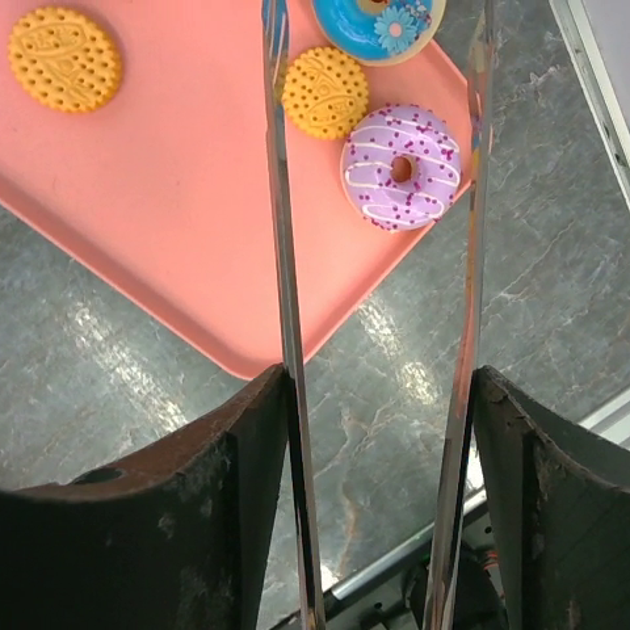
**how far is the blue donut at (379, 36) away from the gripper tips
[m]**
0.19 m

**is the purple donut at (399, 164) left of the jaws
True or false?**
false

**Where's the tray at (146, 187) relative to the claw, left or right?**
left

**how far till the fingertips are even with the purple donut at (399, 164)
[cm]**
17 cm

